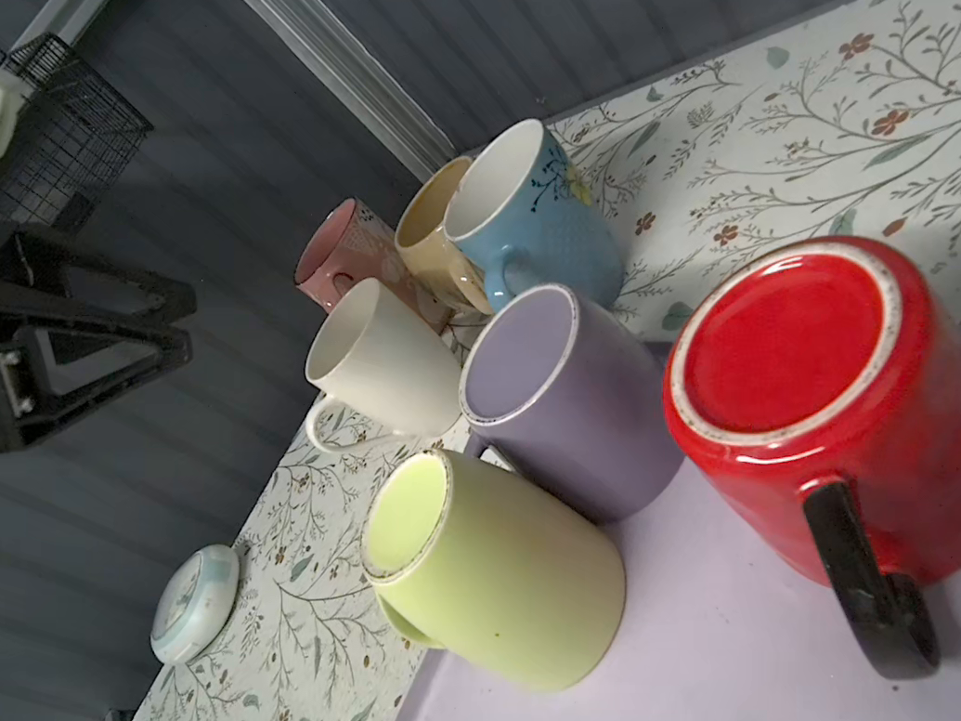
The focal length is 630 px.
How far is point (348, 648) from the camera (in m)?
0.432
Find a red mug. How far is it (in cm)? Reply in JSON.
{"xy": [837, 419], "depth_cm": 16.5}
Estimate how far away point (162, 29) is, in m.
0.648
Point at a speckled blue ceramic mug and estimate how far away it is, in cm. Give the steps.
Location: (522, 217)
Edge pixels: (479, 268), (590, 197)
Span in pixels = sqrt((590 - 479)^2 + (268 - 197)^2) = 132 px
Actual span ≈ 7.5 cm
Distance = focal length * actual span / span in pixels = 630 * 7.5 / 132 = 35.8 cm
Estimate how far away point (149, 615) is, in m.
0.706
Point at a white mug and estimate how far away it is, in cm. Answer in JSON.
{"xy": [385, 368], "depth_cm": 42.2}
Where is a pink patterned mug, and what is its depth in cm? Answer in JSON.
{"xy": [348, 252], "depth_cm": 49.6}
